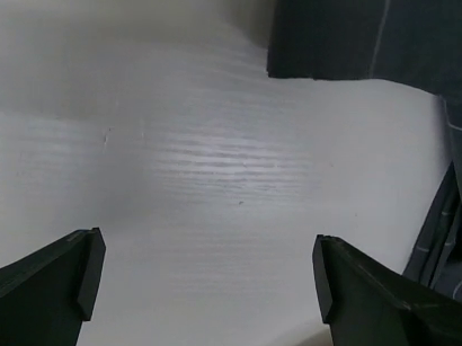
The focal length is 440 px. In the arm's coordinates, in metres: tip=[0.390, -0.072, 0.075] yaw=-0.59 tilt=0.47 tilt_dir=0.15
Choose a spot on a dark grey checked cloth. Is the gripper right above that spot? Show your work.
Dark grey checked cloth: at (460, 9)
Spot straight below the gripper: (162, 159)
Offset right in the picture ≈ 0.127 m
Offset up in the picture ≈ 0.060 m
Picture right, in the arm's axes = (cos(yaw), sin(yaw)) = (cos(-0.59), sin(-0.59)) = (0.831, -0.556)
Picture up, in the arm's axes = (-sin(yaw), cos(yaw)) = (0.556, 0.831)
Move = offset right × picture right + offset up × picture up = 0.127 × (0.831, -0.556) + 0.060 × (0.556, 0.831) = (0.139, -0.021) m
Target = tip + move = (0.390, -0.072) + (0.139, -0.021) = (0.529, -0.093) m
Length of the move = √(0.139² + (-0.021)²) = 0.141 m
Lined up (within 0.02 m)? 0.141 ≥ 0.02, so no
